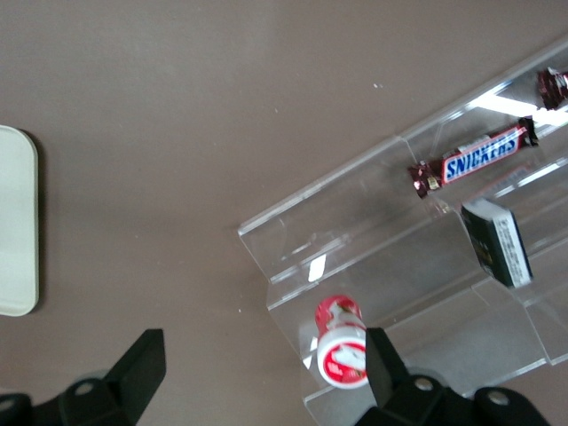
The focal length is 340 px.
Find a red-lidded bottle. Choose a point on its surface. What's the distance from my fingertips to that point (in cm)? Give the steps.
Where the fingertips would meet: at (266, 331), depth ≈ 15.5 cm
Red-lidded bottle: at (342, 354), depth ≈ 30.1 cm
Forward = object depth − fingertip depth = 30.1 − 15.5 = 14.6 cm
Right of the fingertips ≈ 5.7 cm
Down from the fingertips ≈ 7.1 cm
Distance = √(forward² + right² + down²) = √(14.6² + 5.7² + 7.1²) = 17.2 cm
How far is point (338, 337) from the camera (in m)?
0.300
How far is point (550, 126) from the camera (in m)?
0.407
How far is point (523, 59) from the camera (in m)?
0.396
